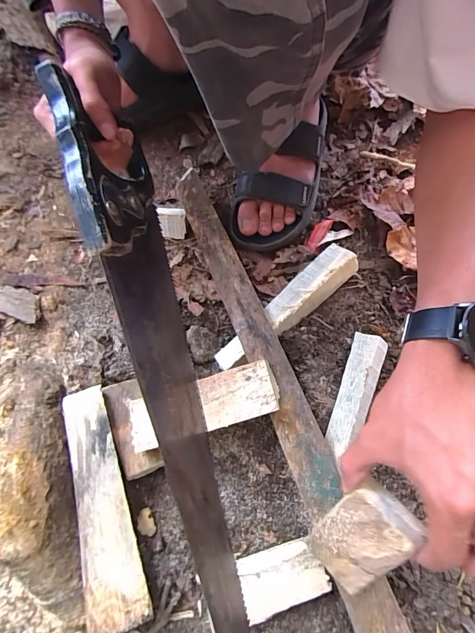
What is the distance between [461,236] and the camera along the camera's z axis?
0.785 feet

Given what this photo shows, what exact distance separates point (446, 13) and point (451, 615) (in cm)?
50.2

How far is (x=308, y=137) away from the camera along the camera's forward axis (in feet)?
1.47

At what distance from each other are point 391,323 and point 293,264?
0.15 metres

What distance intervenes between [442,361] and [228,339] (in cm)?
25.9

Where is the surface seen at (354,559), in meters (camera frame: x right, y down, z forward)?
(0.092, 0.189, 0.266)

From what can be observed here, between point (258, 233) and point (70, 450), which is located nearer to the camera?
point (70, 450)

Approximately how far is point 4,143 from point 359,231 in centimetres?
50.8

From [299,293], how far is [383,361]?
13.1 cm

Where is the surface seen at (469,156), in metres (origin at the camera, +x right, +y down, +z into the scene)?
(0.172, -0.118, 0.248)

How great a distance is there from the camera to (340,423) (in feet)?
1.26

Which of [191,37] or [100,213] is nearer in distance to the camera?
[191,37]

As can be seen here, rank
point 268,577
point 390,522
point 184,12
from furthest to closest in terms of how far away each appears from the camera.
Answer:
point 268,577 > point 390,522 > point 184,12

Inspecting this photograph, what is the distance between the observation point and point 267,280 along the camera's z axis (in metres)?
0.45

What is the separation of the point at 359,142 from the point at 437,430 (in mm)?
474

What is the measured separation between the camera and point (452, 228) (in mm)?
241

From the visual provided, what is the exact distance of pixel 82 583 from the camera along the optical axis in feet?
1.09

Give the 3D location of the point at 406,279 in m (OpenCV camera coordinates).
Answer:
(0.223, -0.048, 0.446)

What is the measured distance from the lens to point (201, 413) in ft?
1.13

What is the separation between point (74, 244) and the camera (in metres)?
0.49

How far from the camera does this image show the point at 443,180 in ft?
0.85

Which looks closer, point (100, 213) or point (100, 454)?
point (100, 213)

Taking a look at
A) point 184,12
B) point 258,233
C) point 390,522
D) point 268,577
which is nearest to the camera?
point 184,12
